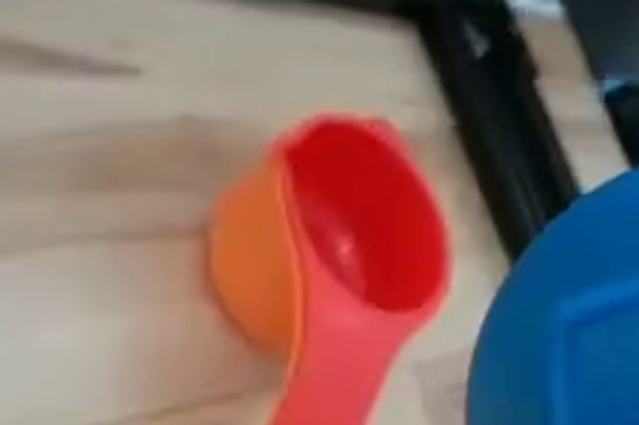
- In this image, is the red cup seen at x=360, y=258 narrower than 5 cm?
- No
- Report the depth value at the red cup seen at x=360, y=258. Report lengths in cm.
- 37.9 cm
